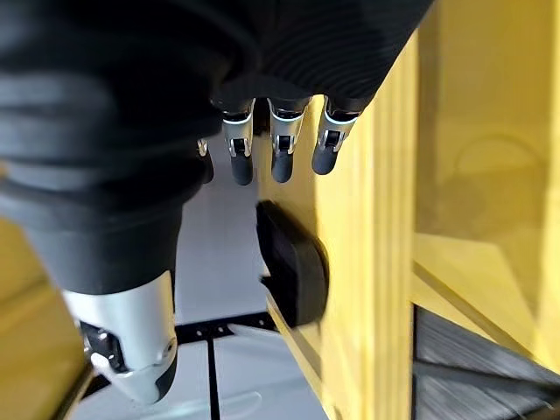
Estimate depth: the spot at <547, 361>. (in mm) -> ~378mm.
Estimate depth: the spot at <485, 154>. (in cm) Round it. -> ~45cm.
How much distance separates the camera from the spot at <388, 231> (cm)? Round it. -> ~23cm.
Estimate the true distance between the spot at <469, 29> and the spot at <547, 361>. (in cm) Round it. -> ~53cm.
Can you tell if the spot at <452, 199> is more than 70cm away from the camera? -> No.
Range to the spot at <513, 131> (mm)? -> ~407mm.
